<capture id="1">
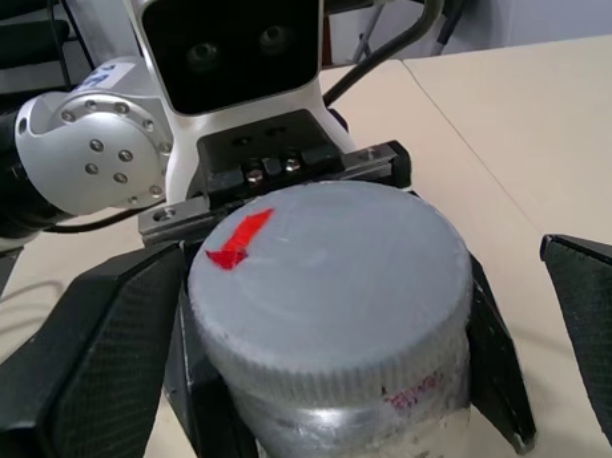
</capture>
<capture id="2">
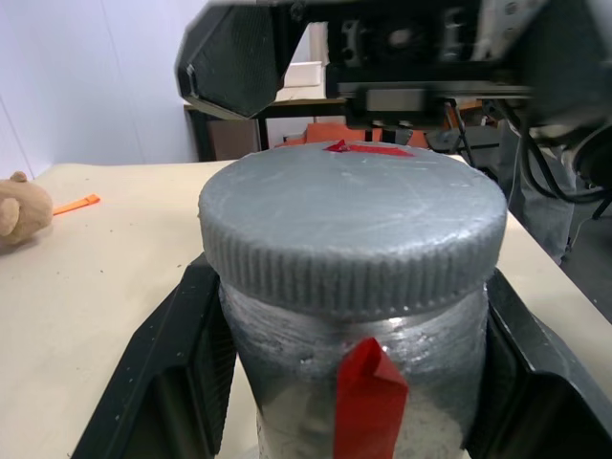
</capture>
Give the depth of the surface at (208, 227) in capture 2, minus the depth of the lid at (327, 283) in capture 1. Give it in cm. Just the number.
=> -2.1
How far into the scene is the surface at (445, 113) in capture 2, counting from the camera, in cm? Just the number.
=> 12.1
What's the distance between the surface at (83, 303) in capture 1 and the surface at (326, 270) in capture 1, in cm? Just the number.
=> 3.5
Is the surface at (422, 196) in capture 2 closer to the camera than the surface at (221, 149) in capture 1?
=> Yes
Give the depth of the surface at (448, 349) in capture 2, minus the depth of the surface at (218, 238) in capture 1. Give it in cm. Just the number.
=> -3.6
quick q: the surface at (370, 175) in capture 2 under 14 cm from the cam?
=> Yes
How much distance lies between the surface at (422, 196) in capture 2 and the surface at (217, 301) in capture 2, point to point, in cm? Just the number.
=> 4.1
